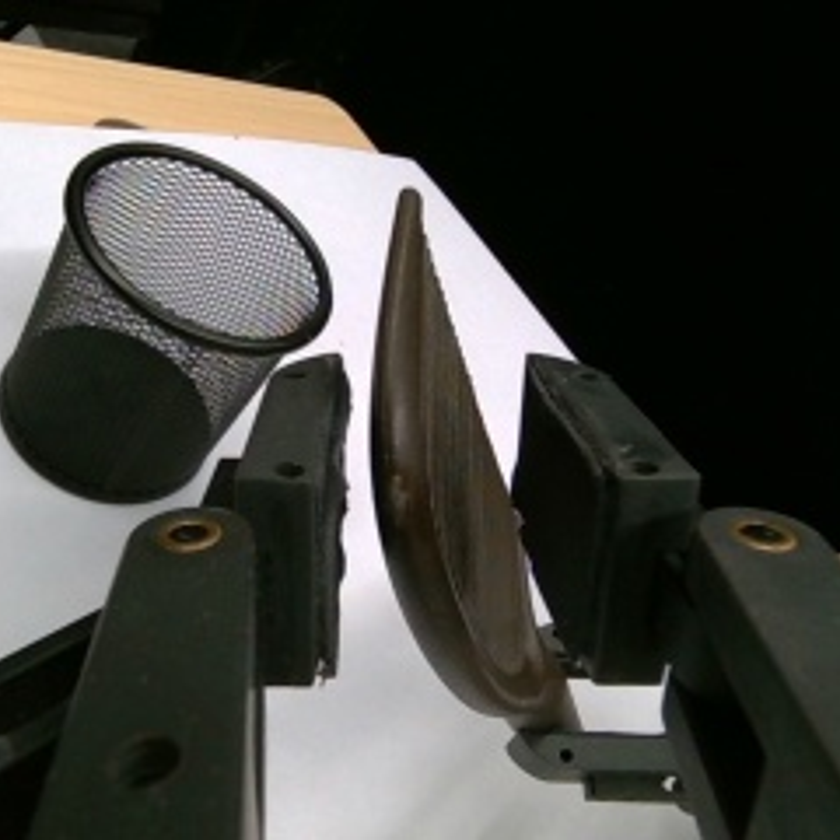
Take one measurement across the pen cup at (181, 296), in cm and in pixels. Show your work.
Real span: about 12.6 cm
Edge pixels: (112, 498), (226, 167)
Span in pixels = sqrt((226 - 112)^2 + (498 - 167)^2) = 350 px
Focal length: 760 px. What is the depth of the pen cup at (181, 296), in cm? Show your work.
Distance from the camera = focal length * real span / span in pixels = 760 * 12.6 / 350 = 27.4 cm
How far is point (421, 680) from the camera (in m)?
0.314
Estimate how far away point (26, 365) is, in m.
0.258
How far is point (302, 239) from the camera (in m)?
0.274
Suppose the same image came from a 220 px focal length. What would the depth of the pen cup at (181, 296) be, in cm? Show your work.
Distance from the camera = focal length * real span / span in pixels = 220 * 12.6 / 350 = 7.9 cm
